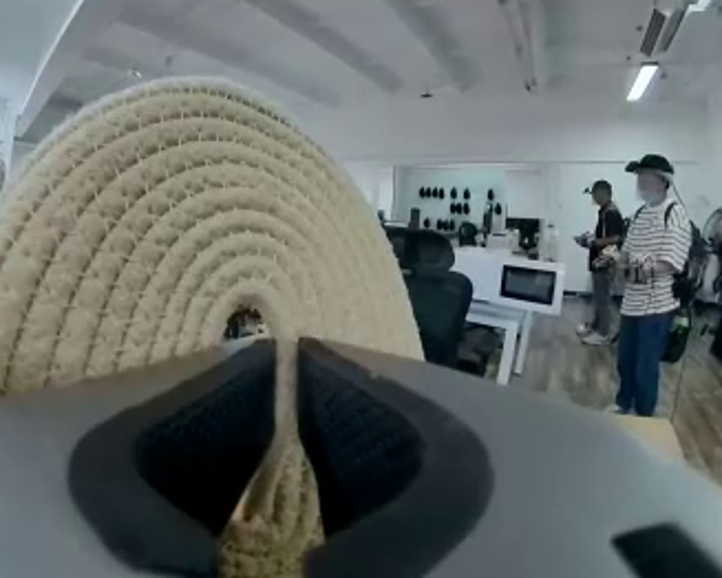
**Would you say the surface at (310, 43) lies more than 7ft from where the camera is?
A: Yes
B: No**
A: Yes

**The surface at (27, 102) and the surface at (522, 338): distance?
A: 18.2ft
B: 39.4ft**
A: 18.2ft

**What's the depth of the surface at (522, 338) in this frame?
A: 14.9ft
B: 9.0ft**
B: 9.0ft

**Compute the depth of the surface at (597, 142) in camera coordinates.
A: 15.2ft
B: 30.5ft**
A: 15.2ft

